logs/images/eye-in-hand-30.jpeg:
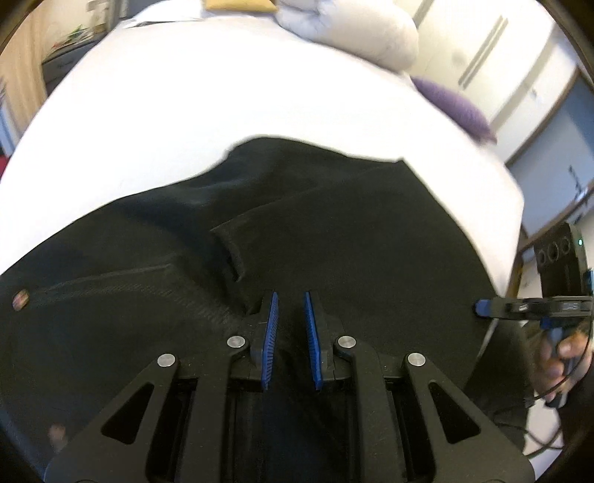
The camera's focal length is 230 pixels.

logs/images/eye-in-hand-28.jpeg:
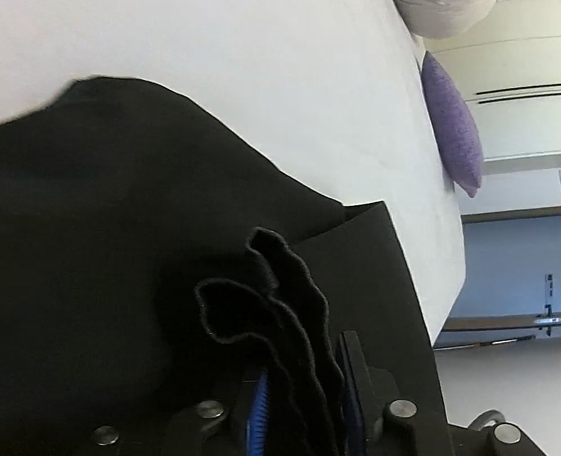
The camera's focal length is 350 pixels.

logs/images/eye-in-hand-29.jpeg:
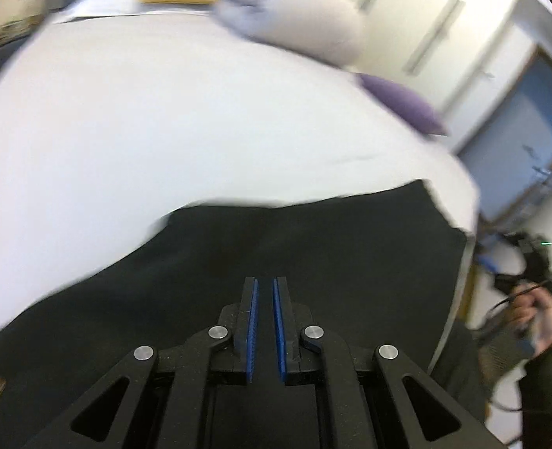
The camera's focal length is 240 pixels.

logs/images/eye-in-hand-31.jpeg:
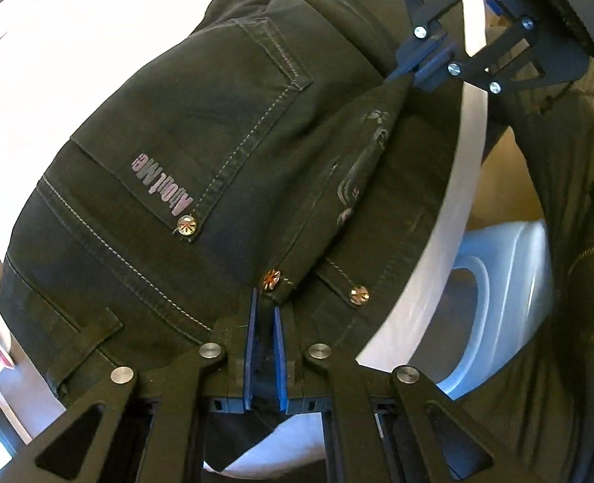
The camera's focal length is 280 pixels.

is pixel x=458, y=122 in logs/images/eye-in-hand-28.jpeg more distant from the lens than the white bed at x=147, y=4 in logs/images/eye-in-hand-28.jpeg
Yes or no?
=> yes
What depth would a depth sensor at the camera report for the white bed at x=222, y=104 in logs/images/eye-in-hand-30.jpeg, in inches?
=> 11.7
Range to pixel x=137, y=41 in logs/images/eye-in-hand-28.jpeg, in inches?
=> 6.4
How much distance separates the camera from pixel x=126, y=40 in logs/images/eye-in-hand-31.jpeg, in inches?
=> 9.9
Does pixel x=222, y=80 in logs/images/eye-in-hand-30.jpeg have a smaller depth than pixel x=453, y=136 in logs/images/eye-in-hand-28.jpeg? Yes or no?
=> yes
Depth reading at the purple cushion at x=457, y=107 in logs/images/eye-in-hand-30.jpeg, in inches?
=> 25.7
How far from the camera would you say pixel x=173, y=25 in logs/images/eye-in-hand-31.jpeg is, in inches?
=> 9.9
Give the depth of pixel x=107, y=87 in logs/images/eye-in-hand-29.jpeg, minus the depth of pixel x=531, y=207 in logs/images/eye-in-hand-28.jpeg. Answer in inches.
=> -80.7
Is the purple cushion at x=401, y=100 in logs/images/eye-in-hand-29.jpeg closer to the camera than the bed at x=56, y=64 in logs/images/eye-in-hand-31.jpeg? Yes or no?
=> no
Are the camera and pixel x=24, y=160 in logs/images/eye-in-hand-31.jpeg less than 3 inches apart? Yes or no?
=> no
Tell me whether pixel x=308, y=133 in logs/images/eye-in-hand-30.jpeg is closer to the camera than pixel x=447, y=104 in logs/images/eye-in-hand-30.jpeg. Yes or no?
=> yes
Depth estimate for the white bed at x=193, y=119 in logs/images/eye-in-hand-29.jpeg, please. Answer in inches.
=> 12.6
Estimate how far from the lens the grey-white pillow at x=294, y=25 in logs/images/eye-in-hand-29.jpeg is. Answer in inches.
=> 25.6
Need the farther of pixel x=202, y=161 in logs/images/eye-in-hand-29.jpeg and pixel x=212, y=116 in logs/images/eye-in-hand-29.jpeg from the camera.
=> pixel x=212, y=116 in logs/images/eye-in-hand-29.jpeg
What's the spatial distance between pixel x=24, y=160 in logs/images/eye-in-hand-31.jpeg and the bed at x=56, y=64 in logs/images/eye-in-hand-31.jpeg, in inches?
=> 8.0
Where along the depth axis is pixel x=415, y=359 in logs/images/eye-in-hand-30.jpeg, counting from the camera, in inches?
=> 2.7
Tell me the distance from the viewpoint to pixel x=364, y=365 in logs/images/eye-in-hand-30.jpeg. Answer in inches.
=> 2.6
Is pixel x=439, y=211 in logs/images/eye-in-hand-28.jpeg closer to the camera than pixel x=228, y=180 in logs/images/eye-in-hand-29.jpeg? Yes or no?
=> no
